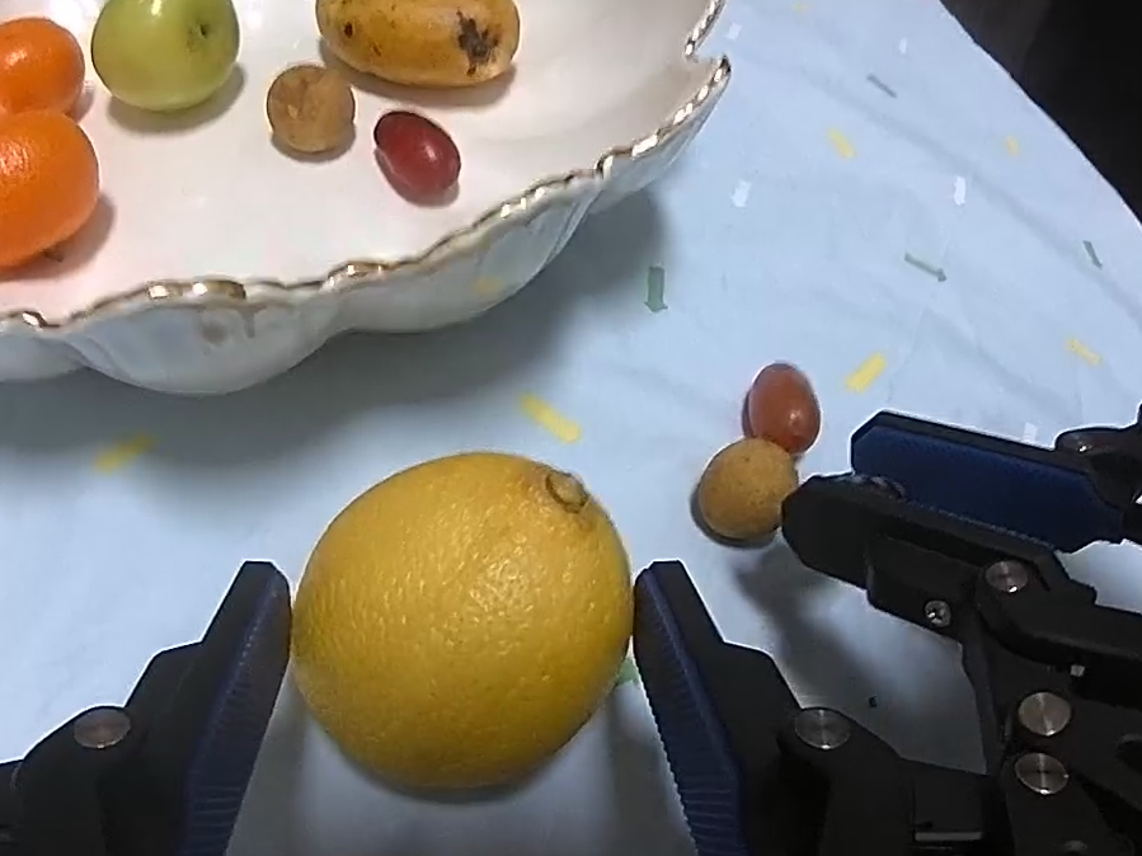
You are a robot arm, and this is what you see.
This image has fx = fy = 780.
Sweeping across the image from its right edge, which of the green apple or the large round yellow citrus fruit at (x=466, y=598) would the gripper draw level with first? the large round yellow citrus fruit
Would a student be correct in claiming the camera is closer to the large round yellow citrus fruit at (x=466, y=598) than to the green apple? yes
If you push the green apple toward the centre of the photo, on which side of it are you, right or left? left
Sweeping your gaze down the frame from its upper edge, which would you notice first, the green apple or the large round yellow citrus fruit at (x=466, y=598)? the green apple
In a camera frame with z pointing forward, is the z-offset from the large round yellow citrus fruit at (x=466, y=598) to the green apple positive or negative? positive
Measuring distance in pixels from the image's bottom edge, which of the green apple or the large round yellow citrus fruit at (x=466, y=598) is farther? the green apple
